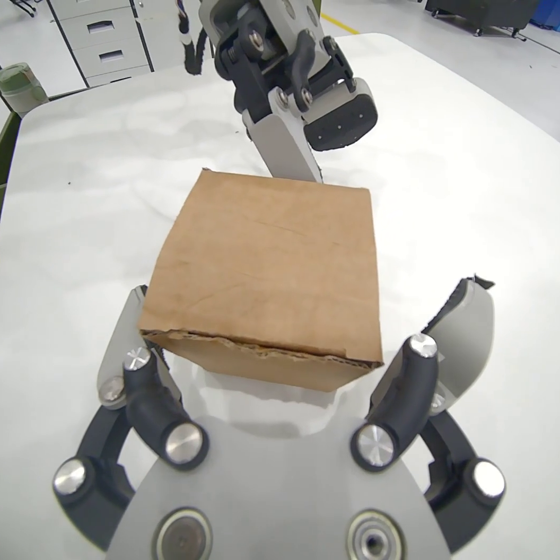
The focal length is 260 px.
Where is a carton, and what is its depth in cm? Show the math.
Pixel: (273, 256)
Endpoints: (155, 266), (378, 294)
Size in pixels = sqrt((378 - 155)^2 + (294 - 266)^2) = 225 px
Physical size: about 7.9 cm
Distance = focal length * physical size / size in pixels = 260 * 7.9 / 225 = 9.1 cm
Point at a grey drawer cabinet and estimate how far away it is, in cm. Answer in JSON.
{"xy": [105, 37], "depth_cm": 120.4}
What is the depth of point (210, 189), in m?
0.110
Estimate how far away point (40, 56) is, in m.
2.189
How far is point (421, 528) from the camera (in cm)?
4.5
